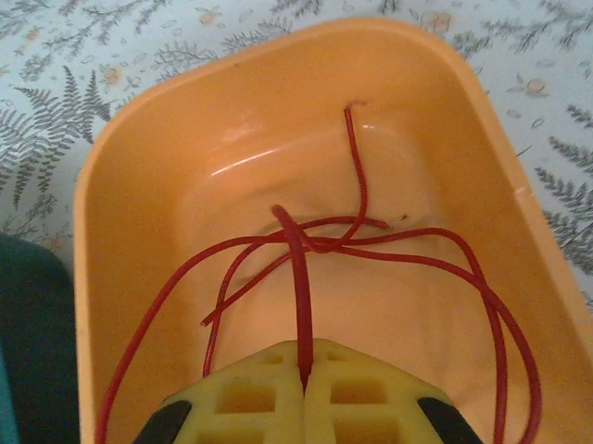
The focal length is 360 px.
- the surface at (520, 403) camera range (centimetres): 14.6
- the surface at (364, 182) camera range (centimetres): 18.5
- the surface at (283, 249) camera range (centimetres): 18.8
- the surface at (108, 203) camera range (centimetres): 15.8
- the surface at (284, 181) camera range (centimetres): 19.7
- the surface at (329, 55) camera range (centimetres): 15.4
